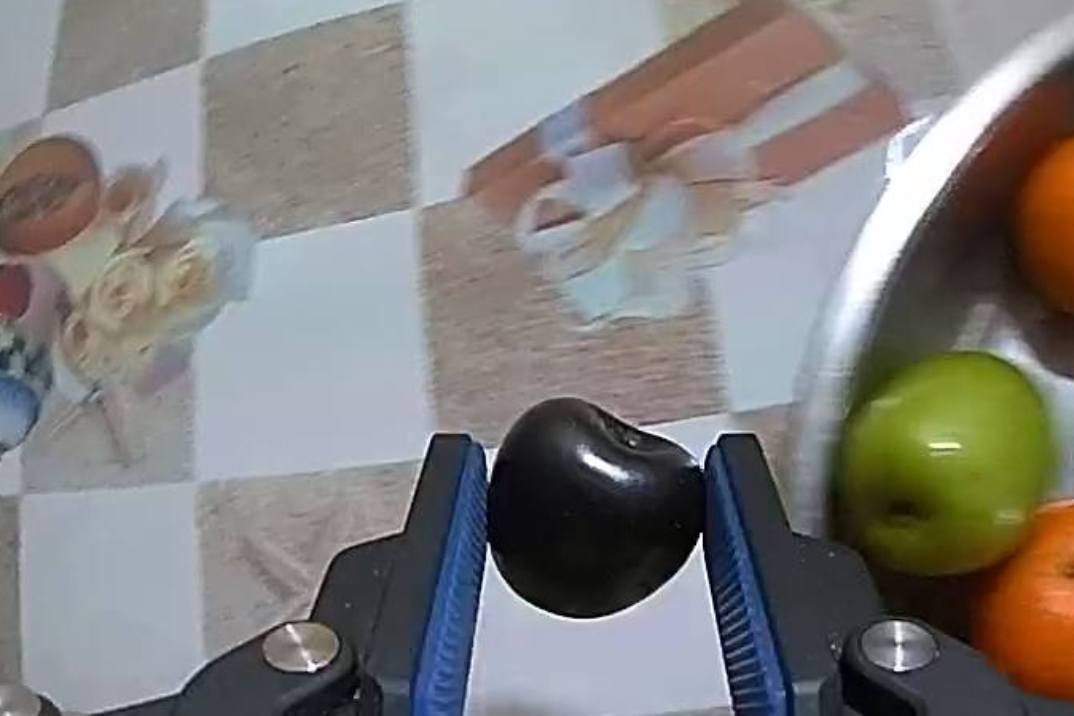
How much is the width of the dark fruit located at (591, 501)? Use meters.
0.026
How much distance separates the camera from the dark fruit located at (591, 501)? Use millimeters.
113
